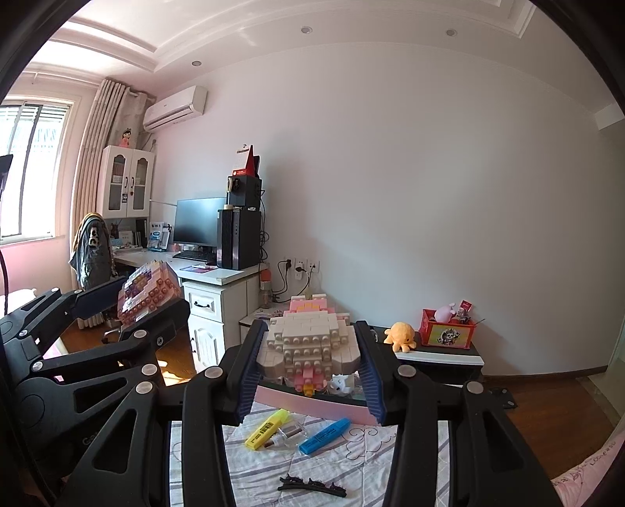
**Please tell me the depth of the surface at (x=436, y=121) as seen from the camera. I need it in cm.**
About 123.1 centimeters.

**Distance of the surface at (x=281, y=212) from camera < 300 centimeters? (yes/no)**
Yes.

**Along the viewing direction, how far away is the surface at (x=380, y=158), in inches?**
About 54.9 inches.

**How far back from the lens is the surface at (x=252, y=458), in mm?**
About 268 millimeters.

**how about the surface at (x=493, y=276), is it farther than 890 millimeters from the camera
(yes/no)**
Yes.

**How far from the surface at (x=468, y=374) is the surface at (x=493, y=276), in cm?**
About 67.5 centimeters.

